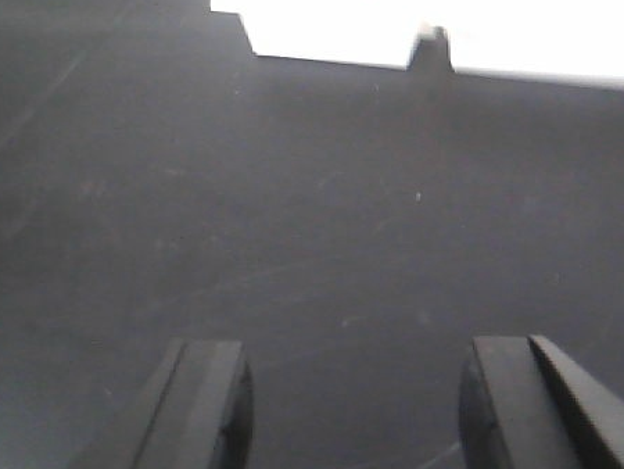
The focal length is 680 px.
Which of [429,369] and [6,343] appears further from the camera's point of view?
[6,343]

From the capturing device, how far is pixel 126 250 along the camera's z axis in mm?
422

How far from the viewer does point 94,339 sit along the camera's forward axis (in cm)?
38.0

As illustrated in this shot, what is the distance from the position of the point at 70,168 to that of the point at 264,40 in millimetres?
172

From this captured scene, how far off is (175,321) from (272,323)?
0.177ft

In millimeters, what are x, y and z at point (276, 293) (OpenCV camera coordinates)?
(-19, 32, 381)

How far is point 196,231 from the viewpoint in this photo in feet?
1.39

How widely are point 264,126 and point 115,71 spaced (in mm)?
157

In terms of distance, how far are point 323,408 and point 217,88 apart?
28.8cm

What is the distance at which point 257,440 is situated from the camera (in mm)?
310

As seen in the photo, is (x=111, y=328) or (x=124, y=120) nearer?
(x=111, y=328)

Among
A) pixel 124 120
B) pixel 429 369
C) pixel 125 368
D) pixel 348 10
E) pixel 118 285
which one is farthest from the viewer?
pixel 124 120

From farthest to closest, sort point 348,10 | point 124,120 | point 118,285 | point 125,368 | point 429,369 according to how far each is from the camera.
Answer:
point 124,120 → point 348,10 → point 118,285 → point 125,368 → point 429,369

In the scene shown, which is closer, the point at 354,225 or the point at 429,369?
the point at 429,369

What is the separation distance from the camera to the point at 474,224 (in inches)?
15.45

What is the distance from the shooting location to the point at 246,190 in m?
0.44

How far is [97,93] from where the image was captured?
0.55 metres

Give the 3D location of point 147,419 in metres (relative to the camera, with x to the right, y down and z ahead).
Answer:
(-0.021, 0.024, 0.091)

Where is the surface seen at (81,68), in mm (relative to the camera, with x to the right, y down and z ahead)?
(-188, -136, 575)

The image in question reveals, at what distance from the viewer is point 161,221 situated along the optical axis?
43.5 cm

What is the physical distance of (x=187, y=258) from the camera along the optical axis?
16.12 inches

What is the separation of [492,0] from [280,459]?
0.31 meters

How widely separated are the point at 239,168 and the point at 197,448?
38.0 cm
